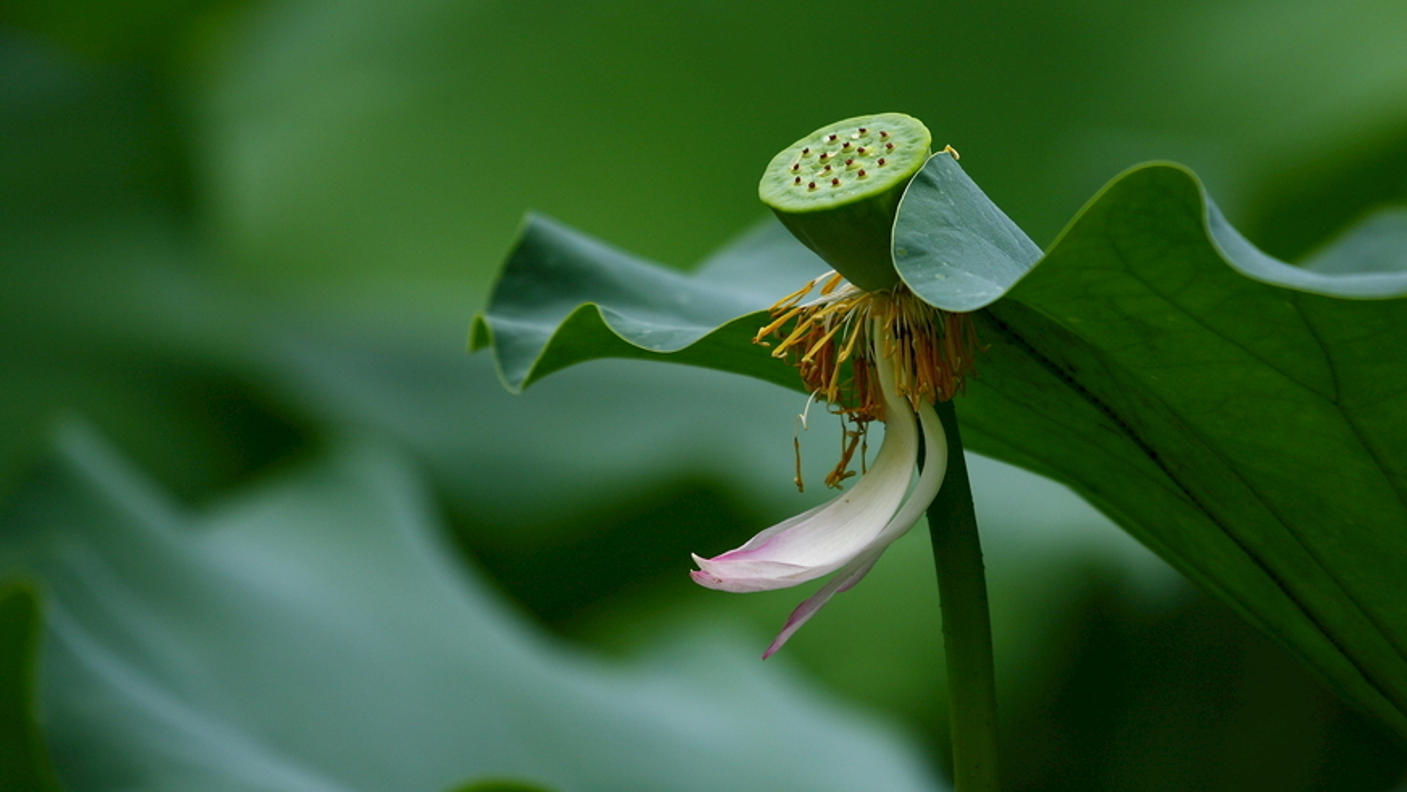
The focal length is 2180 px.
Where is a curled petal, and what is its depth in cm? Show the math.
Position in the image: (841, 516)
Opposite edges: (730, 592), (938, 423)
Size in the image = √((938 − 730)² + (592 − 423)²) = 268 px
Actual size ≈ 6.6 cm
Depth = focal length × actual size / size in the image = 2180 × 6.6 / 268 = 53.7 cm
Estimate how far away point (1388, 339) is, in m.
0.54
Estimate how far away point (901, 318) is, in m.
0.55
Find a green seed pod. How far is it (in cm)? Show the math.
Position in the image: (847, 191)
Opposite edges: (825, 260), (875, 115)
Size in the image = √((875 − 825)² + (260 − 115)²) = 153 px
Actual size ≈ 3.8 cm
Depth = focal length × actual size / size in the image = 2180 × 3.8 / 153 = 54.1 cm
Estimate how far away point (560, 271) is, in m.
0.69
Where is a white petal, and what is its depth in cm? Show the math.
Position in the image: (886, 534)
Opposite edges: (767, 657), (946, 436)
Size in the image = √((946 − 767)² + (657 − 436)²) = 284 px
Actual size ≈ 6.9 cm
Depth = focal length × actual size / size in the image = 2180 × 6.9 / 284 = 53.0 cm
